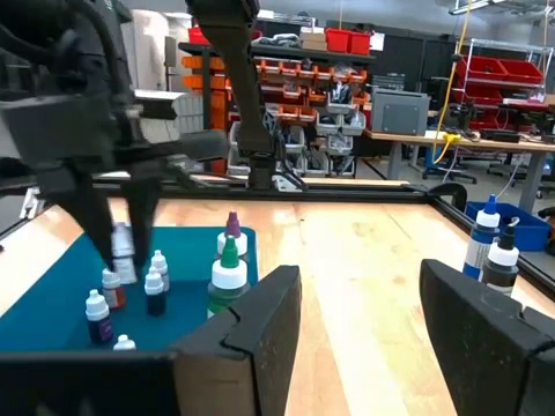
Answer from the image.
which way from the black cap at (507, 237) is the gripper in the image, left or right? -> left
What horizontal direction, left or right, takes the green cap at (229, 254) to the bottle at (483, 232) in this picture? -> right
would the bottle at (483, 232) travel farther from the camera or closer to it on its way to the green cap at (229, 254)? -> closer
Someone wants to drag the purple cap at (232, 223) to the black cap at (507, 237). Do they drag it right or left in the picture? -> right
